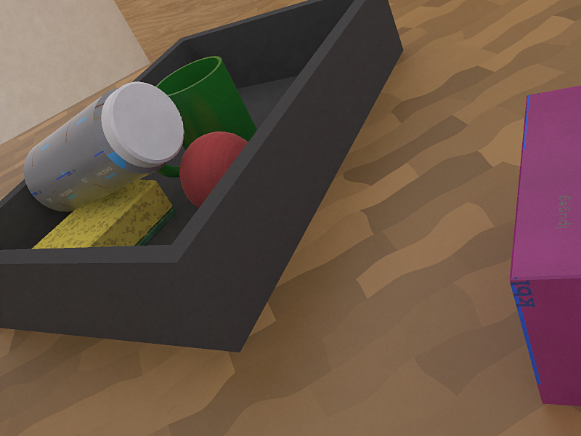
Query: What distance is the spot at (553, 142) from the camera at?
A. 0.53 m
B. 0.17 m
C. 0.25 m
D. 0.36 m
Result: C
Query: Could you estimate how much farther the jar @ (104, 147) is from the camera than the spot at (240, 243)?
A. 0.03 m
B. 0.04 m
C. 0.06 m
Result: C
Query: The spot at (324, 200) is how far from the camera?
A. 1.72 m
B. 0.86 m
C. 0.43 m
Result: C
Query: What margin of depth does the spot at (175, 53) have over the spot at (335, 434)?
A. 0.09 m
B. 0.04 m
C. 0.18 m
D. 0.39 m
Result: D
Query: Which object, the spot at (285, 428) or the spot at (113, 405), has more distance to the camera?
A. the spot at (285, 428)
B. the spot at (113, 405)
Result: B
Query: Please compute the straight-line distance between the jar @ (104, 147) and the spot at (175, 53).
A. 0.29 m
B. 0.63 m
Result: A
